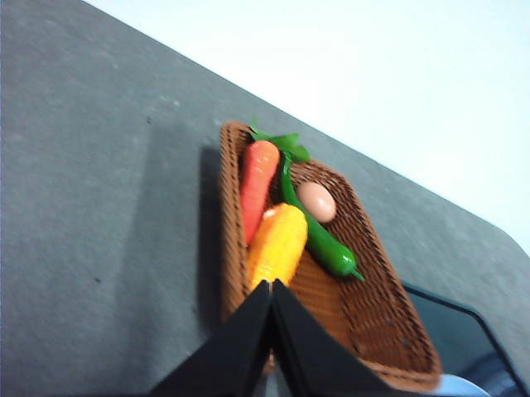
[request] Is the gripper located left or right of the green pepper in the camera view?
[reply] left
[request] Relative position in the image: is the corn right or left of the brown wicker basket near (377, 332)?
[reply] left
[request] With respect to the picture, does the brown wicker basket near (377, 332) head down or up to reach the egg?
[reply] up
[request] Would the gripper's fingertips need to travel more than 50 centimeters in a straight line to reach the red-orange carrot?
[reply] no
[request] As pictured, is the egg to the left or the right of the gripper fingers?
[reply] right
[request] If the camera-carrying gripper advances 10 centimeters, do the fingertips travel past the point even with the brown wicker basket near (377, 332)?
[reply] no
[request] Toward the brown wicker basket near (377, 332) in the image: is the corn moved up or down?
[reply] down
